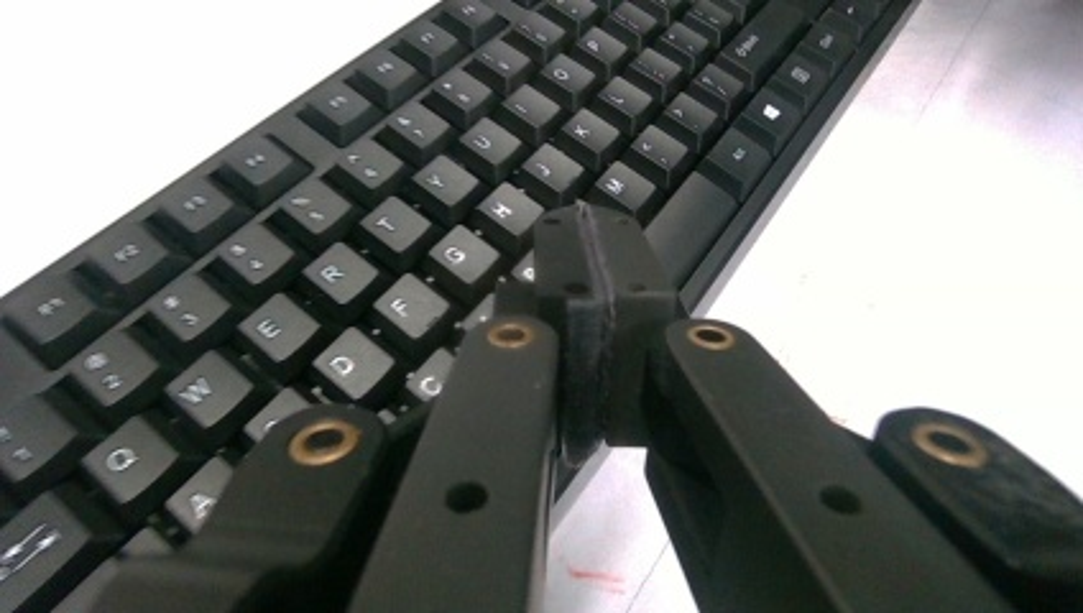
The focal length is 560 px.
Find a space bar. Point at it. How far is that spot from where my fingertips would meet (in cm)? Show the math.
Where the fingertips would meet: pixel (566, 282), depth ≈ 10.8 cm
Space bar: pixel (683, 233), depth ≈ 15.3 cm
Ahead = object depth − fingertip depth = 15.3 − 10.8 = 4.5 cm
Right of the fingertips ≈ 3.4 cm
Down from the fingertips ≈ -1.5 cm
Total distance = √(ahead² + right² + down²) = √(4.5² + 3.4² + (-1.5)²) = 5.8 cm
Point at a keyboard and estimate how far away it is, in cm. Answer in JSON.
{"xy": [279, 292], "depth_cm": 13.4}
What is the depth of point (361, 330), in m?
0.129
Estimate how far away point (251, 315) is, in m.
0.126
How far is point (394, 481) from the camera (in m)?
0.066
